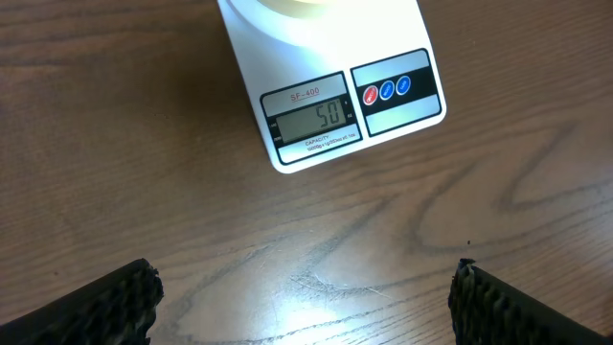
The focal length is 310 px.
- The display located at (320, 118) narrower than 0.8 centimeters? (Y/N)
- N
- As the camera sees it, how much left or right, up or down, and forward or back does the scale located at (337, 65) need to travel to get to the display located at (320, 118)? (Unit: cm)
- left by 1.3 centimeters, then down by 4.0 centimeters, then forward by 0.1 centimeters
